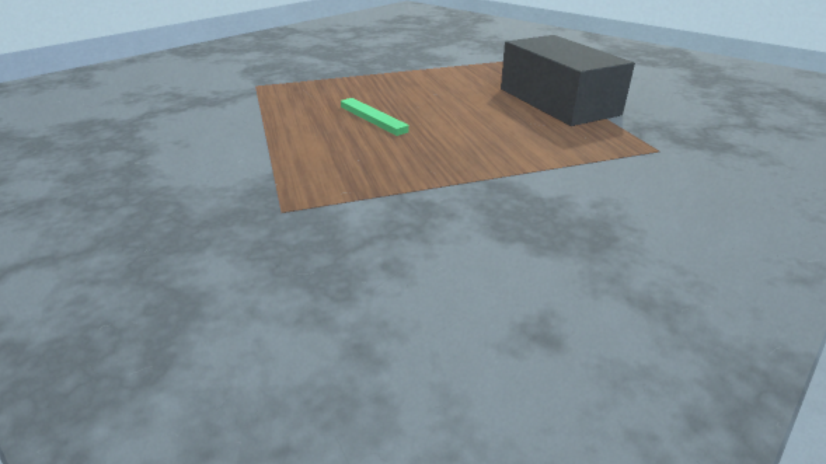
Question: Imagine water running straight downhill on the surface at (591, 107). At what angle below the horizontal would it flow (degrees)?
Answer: 90°.

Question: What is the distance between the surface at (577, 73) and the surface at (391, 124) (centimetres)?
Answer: 18 cm.

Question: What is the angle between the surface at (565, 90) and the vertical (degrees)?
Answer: 0°.

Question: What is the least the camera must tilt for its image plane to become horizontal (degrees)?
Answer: 56°.

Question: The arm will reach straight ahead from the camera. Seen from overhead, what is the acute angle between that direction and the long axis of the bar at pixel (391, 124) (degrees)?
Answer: 38°.

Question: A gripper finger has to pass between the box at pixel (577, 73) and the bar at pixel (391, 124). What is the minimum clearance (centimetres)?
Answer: 15 cm.

